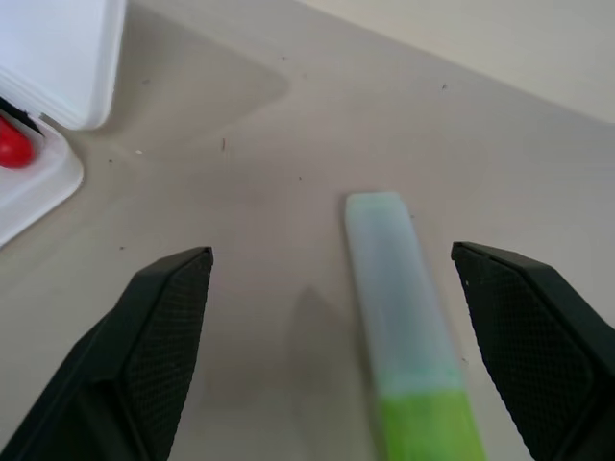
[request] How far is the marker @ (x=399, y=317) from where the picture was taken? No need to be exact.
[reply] ~13 cm.
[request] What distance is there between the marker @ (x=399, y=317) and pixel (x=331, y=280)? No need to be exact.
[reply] ~3 cm.
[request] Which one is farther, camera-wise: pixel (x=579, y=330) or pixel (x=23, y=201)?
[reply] Pixel (x=23, y=201).
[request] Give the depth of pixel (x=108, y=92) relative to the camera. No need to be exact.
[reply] ~16 cm.
